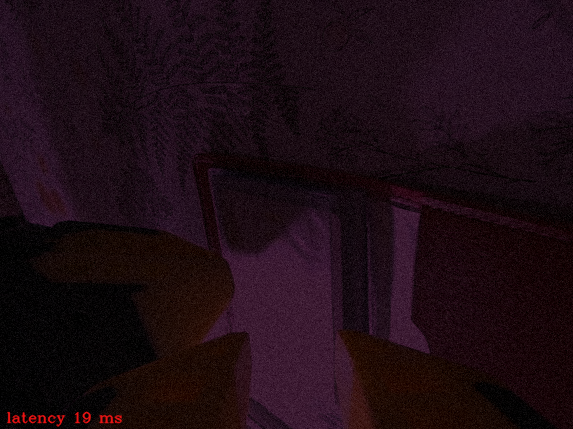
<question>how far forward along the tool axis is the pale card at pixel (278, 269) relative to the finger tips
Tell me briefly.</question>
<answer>Roughly 0.043m.</answer>
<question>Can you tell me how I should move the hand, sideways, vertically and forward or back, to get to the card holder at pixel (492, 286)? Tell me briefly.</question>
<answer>Estimate: 0.052m right, 0.017m up and 0.004m forward.</answer>
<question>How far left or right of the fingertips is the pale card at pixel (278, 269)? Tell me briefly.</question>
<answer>Maybe 0.005m left.</answer>
